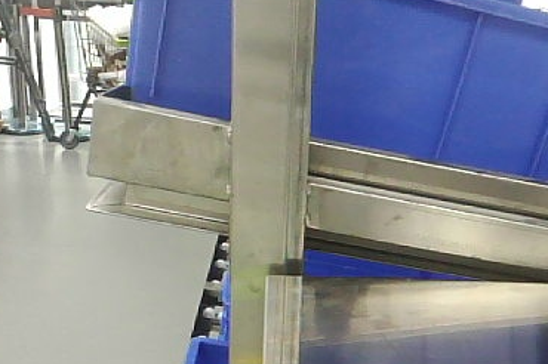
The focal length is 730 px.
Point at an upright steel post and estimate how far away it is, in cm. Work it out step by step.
Position in the image: (271, 136)
Edge pixels: (232, 171), (307, 172)
Size in pixels = sqrt((307 - 232)^2 + (172 - 171)^2) = 75 px
Physical size ≈ 6.1 cm
Depth = focal length * physical size / size in pixels = 730 * 6.1 / 75 = 59.4 cm
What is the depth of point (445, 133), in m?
0.720
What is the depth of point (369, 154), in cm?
64.2
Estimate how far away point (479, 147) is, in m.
0.729
